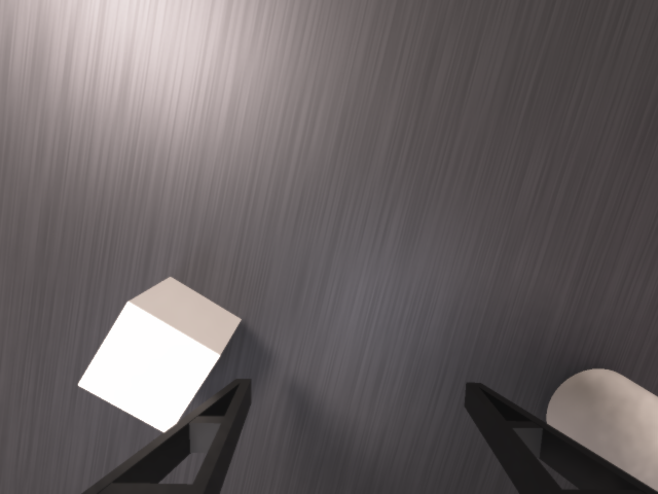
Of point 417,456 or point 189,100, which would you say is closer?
point 189,100

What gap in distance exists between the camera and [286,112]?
4.35 inches

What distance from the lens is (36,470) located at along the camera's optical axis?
0.126m

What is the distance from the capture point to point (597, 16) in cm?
10.9

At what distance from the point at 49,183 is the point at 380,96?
0.105 m

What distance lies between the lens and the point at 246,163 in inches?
4.43

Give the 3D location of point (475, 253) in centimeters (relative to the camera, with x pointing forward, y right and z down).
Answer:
(11.9, 4.8, 0.2)

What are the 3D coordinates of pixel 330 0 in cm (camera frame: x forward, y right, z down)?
(10.6, 0.0, -7.2)

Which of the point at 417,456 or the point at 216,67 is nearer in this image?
the point at 216,67

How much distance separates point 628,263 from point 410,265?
0.073 metres

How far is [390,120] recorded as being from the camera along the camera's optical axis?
0.112 m

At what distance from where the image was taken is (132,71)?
107 millimetres

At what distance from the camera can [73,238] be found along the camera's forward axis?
0.376 feet

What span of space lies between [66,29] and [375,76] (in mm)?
91

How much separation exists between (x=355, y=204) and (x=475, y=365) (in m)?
0.069

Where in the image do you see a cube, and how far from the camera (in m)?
[159, 352], 0.093 m

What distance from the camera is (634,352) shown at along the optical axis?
0.126 metres
